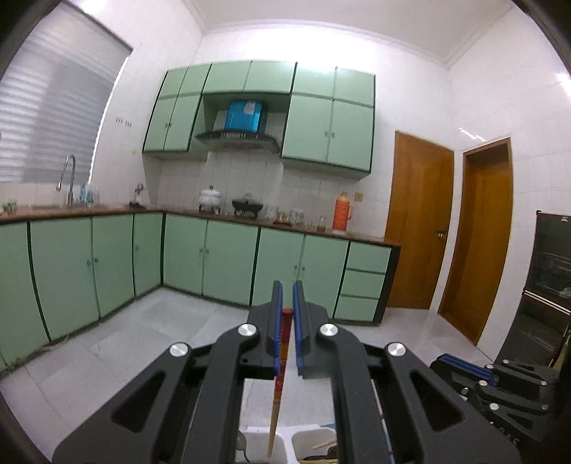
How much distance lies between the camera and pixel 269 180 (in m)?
2.271

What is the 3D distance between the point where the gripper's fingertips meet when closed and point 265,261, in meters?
1.681

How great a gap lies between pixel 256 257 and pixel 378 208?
1.384 m

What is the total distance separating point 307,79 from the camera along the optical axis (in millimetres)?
1685

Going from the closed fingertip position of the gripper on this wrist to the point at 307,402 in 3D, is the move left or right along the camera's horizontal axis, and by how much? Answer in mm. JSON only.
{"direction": "right", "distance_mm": 103}

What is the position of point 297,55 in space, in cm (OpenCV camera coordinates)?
(12.4, -224.7, 208.1)

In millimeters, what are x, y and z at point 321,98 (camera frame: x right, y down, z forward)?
(312, -1230, 1698)

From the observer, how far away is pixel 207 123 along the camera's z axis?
2.086m

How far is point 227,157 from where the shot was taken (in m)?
2.283

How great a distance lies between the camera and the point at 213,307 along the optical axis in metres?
1.788

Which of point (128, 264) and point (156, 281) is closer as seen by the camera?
point (128, 264)

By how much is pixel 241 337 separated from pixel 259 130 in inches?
89.14

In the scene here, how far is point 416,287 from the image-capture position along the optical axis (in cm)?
227.0

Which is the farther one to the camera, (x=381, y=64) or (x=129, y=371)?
(x=381, y=64)

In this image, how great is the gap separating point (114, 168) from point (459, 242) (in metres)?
3.812

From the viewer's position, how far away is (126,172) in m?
1.727

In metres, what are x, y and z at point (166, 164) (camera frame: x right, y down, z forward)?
(-1.505, -0.875, 2.341)

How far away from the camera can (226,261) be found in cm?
182.2

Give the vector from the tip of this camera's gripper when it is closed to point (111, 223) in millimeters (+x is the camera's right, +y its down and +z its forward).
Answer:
(-1203, -107, 1019)

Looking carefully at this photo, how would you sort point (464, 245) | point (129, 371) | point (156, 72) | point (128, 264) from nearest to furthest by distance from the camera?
point (129, 371) < point (128, 264) < point (156, 72) < point (464, 245)

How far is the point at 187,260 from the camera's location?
1856 millimetres

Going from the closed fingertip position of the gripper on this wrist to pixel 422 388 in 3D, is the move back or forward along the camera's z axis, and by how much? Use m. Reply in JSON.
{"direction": "back", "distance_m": 0.082}

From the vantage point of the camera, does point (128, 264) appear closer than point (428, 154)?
Yes

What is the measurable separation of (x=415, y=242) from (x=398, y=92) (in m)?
1.850

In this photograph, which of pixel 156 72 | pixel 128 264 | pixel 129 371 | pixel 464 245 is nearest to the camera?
pixel 129 371

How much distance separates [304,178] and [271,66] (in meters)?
1.242

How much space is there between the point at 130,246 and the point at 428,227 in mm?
2994
